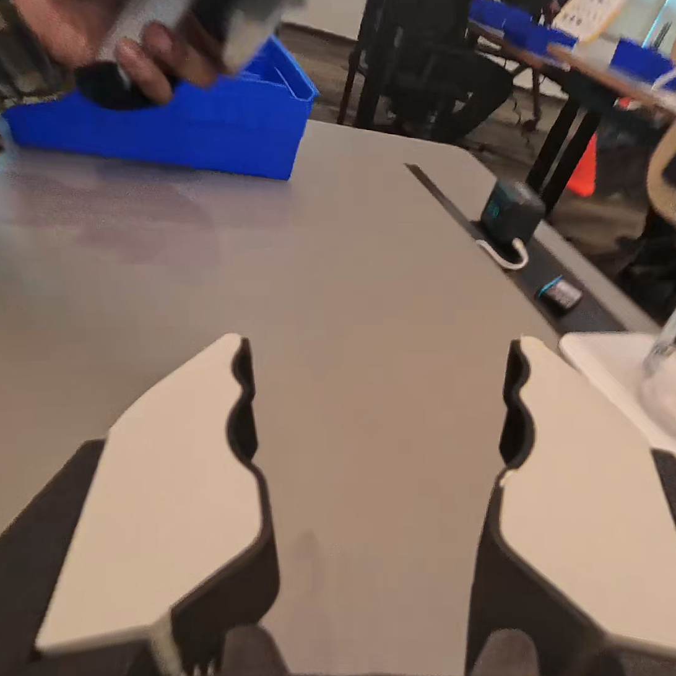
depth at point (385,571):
264 mm
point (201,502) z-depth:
77 mm
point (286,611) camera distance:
238 mm
